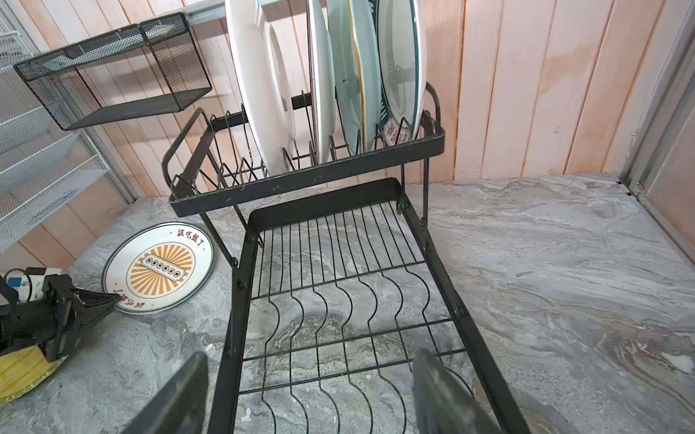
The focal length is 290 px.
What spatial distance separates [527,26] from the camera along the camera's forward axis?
470 millimetres

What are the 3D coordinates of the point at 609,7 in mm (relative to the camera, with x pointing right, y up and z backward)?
(364, 278, -448)

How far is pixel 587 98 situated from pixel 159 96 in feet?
2.580

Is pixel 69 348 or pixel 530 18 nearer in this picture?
pixel 69 348

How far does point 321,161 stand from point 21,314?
0.432 metres

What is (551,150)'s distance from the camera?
57.9 centimetres

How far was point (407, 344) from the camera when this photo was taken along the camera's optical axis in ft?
1.283

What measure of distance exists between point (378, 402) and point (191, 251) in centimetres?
45.4

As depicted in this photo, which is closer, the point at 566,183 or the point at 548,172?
the point at 566,183

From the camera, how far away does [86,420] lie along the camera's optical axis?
0.365 m

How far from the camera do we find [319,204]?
54.0 centimetres

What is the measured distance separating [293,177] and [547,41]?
47.4 centimetres

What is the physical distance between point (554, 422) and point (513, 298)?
0.131m

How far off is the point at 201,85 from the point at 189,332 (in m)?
0.464

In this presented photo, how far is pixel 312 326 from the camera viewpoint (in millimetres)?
422

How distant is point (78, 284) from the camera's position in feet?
1.861

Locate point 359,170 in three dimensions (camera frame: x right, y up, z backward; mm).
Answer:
(9, 40, -267)

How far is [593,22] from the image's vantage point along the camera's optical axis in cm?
46.1

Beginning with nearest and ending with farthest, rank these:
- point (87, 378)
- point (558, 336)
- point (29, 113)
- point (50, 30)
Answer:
point (558, 336) → point (87, 378) → point (29, 113) → point (50, 30)

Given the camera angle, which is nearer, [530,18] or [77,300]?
[77,300]

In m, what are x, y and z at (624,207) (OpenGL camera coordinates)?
(0.419, 0.016, -0.505)

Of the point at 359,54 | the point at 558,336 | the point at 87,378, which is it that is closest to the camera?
the point at 359,54

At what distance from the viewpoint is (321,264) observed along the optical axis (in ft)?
1.652
